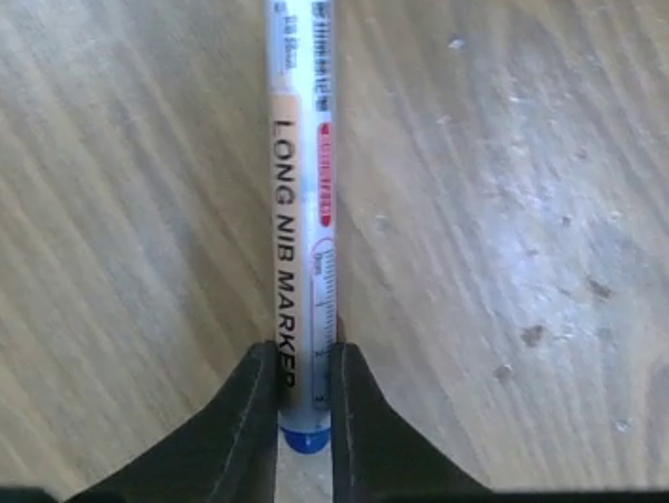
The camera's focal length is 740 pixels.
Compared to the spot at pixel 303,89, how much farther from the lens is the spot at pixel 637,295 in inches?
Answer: Roughly 1.1 inches.
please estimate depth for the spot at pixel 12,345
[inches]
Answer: About 5.9 inches.
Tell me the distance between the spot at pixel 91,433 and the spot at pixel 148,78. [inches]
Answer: Around 3.0 inches.
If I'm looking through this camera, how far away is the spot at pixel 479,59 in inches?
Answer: Roughly 5.5 inches from the viewpoint.
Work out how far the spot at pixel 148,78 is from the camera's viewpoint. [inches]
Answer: Roughly 5.4 inches from the viewpoint.
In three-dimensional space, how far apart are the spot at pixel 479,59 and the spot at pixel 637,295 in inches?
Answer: Close to 2.3 inches.
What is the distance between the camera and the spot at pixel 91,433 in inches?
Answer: Maybe 6.2 inches.
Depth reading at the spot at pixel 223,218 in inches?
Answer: 5.7 inches from the camera.
